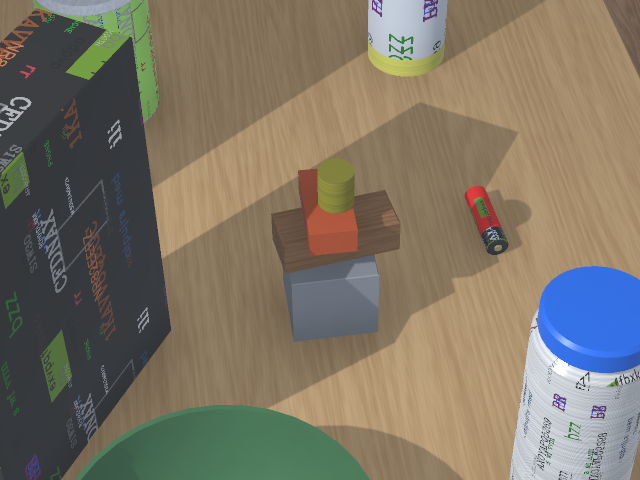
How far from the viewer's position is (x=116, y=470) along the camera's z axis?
0.72m

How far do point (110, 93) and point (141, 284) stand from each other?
0.14 metres

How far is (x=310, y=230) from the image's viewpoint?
0.78 m

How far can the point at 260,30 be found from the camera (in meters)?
1.06

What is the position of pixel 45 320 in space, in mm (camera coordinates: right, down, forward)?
(-136, 40, 703)

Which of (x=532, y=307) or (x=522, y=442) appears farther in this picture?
(x=532, y=307)

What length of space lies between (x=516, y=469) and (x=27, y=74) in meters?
0.32

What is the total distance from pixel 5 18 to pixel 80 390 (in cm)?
41.0

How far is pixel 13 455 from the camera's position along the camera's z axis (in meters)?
0.72

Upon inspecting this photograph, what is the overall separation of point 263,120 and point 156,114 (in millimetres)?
75

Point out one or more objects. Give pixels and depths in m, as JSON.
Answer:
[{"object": "block", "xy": [324, 223], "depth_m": 0.786}, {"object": "cylinder", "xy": [336, 185], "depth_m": 0.775}]

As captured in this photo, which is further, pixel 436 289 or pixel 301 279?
pixel 436 289

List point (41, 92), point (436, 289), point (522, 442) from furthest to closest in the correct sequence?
1. point (436, 289)
2. point (522, 442)
3. point (41, 92)

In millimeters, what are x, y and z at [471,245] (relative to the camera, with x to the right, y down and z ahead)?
(96, 3, 898)

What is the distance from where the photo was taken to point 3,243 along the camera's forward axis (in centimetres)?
64.4

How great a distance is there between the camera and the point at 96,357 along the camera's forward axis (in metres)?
0.77

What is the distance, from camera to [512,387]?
0.82 metres

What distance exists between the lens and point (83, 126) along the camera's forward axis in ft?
2.22
